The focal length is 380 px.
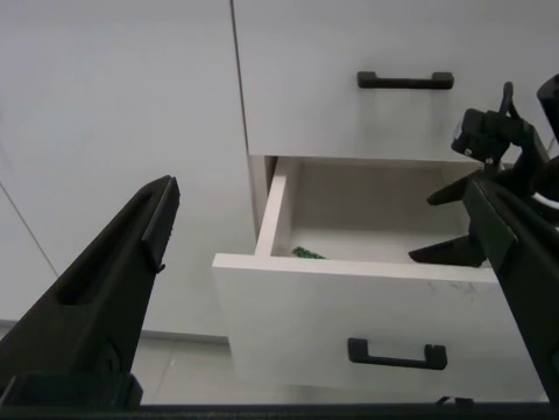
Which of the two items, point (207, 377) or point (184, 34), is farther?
point (207, 377)

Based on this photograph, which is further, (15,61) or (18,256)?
(18,256)

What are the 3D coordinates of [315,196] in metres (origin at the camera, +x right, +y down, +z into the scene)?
(0.063, -0.022, 0.680)

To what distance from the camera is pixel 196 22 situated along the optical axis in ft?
1.34

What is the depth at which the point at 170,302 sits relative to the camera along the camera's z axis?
2.320ft

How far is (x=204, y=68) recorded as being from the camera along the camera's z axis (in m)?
0.44

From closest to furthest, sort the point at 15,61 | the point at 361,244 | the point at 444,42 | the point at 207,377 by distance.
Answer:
the point at 444,42
the point at 15,61
the point at 361,244
the point at 207,377

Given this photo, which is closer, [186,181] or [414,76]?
[414,76]

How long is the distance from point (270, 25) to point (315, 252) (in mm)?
334

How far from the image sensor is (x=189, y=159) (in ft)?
1.69

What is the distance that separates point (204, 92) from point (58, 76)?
0.18 meters

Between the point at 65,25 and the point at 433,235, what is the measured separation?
57.6 cm

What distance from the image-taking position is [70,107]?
0.49 m

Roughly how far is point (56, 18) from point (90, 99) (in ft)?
0.30

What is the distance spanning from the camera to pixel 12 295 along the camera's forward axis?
75.2 centimetres

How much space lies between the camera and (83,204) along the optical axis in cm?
58.3

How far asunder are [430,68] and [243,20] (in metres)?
0.21

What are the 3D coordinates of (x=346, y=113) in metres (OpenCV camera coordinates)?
(0.080, -0.114, 0.452)

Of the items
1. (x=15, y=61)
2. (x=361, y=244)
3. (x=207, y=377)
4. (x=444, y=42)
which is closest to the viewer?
(x=444, y=42)

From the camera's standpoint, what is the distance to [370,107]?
444 mm

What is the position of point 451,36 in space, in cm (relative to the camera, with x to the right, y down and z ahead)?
(17.9, -18.0, 38.9)

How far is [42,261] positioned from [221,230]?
34.5cm

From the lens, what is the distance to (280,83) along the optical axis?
17.27 inches
